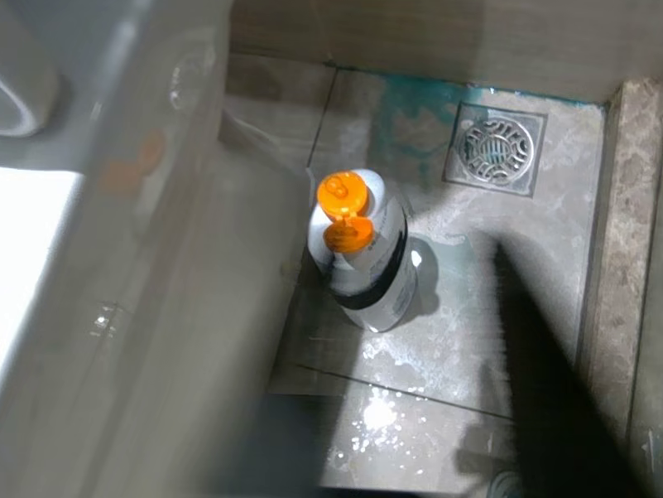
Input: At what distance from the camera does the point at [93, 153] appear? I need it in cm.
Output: 19.2 cm
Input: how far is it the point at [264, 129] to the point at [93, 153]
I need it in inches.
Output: 19.0 in
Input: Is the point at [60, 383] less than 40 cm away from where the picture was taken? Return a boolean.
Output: True
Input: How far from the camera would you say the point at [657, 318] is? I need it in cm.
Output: 46.5 cm
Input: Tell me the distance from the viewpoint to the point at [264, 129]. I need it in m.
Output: 0.662 m
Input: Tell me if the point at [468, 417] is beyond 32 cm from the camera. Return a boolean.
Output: True
